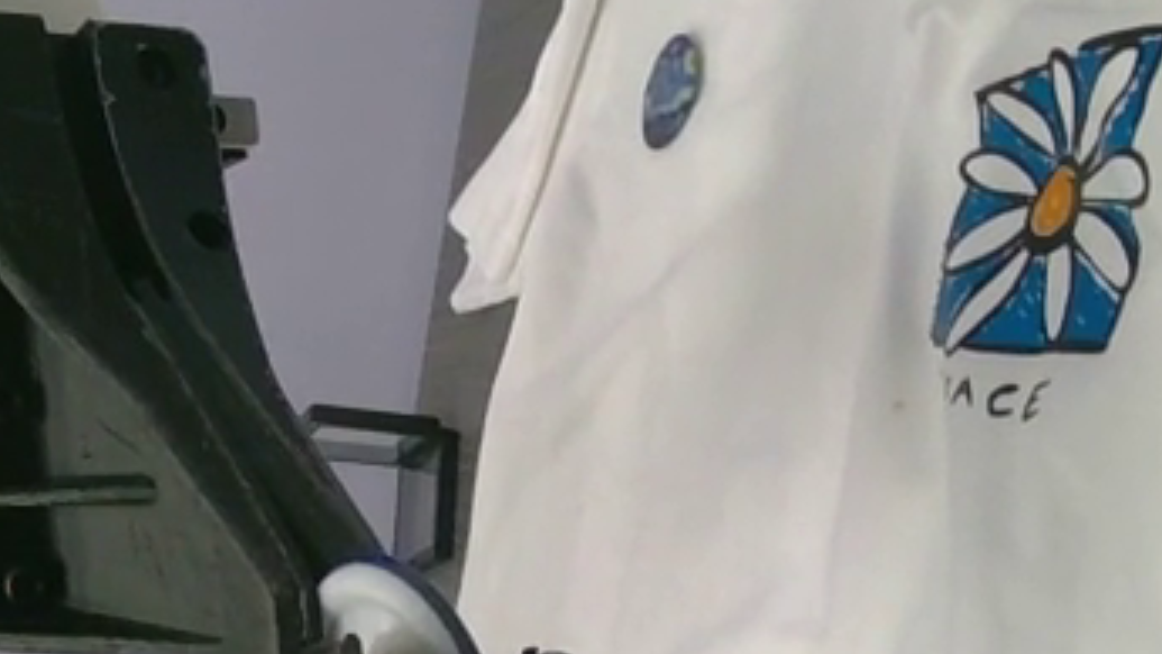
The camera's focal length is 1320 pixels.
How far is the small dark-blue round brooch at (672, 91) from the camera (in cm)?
48.6
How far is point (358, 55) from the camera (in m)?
0.80
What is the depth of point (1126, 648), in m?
0.27
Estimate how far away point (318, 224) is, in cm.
80.0
